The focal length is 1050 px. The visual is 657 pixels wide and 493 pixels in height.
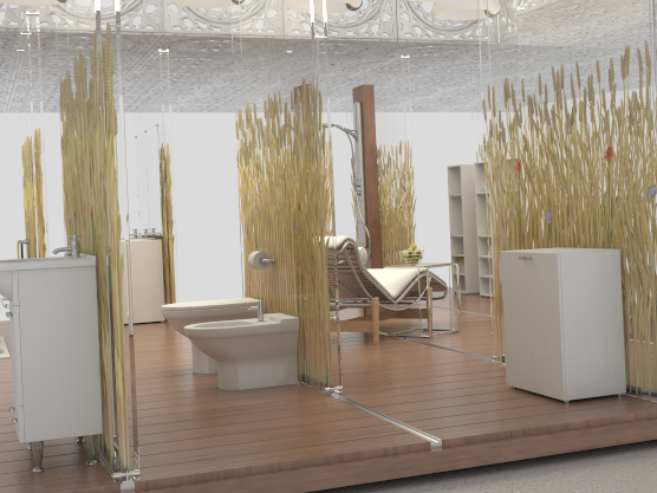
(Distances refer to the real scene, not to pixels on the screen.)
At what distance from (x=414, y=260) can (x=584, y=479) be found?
3.96m

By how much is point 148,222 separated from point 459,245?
3541mm

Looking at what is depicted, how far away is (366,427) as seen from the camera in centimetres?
474

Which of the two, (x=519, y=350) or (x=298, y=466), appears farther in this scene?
(x=519, y=350)

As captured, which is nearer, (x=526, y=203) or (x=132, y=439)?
(x=132, y=439)

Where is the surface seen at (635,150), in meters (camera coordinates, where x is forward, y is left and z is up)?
(4.92, -1.47, 0.46)

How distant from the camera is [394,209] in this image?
11291mm

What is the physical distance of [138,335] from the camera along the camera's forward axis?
30.4ft

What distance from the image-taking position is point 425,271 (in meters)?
8.55

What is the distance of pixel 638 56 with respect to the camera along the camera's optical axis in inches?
191

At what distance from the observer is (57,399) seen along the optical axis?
4256 millimetres

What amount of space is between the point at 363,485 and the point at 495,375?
5.95 ft

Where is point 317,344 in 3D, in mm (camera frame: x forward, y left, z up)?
(5741, 57, -531)

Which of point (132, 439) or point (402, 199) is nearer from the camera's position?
point (132, 439)

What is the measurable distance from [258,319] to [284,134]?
109 cm

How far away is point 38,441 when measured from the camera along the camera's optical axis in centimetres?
426

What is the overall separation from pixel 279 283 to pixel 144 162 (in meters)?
5.04

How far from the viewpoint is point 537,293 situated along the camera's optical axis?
5.18m

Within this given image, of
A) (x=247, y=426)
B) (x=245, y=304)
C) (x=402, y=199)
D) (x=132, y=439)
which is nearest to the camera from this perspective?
(x=132, y=439)

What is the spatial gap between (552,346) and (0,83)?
10194 millimetres

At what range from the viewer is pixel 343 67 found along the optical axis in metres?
13.0

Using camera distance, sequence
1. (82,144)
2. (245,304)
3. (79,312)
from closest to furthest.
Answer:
(79,312)
(82,144)
(245,304)

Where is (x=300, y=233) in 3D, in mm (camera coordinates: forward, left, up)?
(5936, 153, 74)
